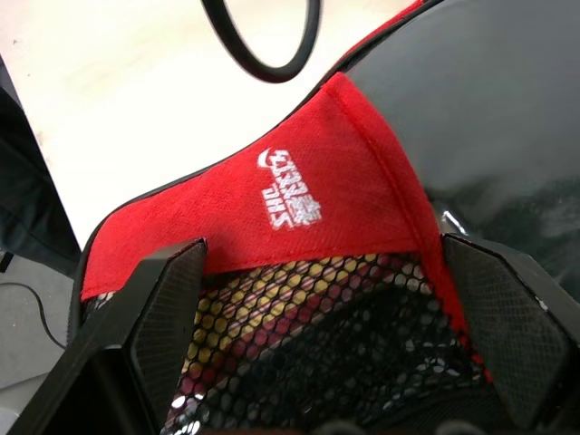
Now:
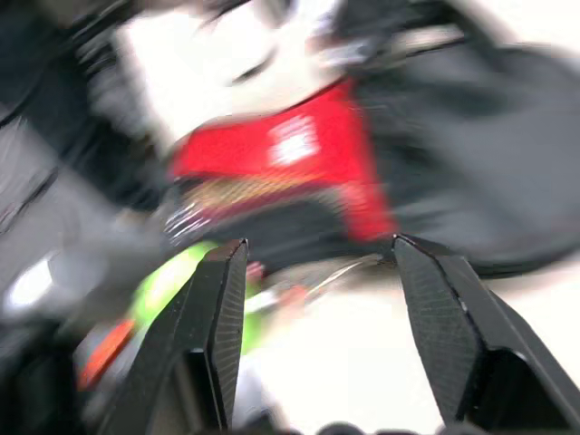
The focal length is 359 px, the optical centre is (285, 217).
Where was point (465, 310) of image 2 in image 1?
on the gripper
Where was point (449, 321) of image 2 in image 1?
on the gripper
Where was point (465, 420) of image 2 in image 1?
on the gripper
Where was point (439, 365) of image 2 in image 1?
on the gripper
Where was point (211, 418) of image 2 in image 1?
on the gripper
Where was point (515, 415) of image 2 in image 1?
on the gripper
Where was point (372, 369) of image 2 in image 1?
out of view
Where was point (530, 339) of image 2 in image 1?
on the gripper
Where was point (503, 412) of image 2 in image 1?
on the gripper
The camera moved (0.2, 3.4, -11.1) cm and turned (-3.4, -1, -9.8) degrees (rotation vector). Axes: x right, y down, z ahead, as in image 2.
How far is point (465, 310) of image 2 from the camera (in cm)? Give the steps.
Match in image 1: it moves with the camera, so can't triangulate
Depth by eye ~ 6.6 cm
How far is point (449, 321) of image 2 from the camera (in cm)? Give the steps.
Match in image 1: it moves with the camera, so can't triangulate
Depth by eye ~ 7.0 cm
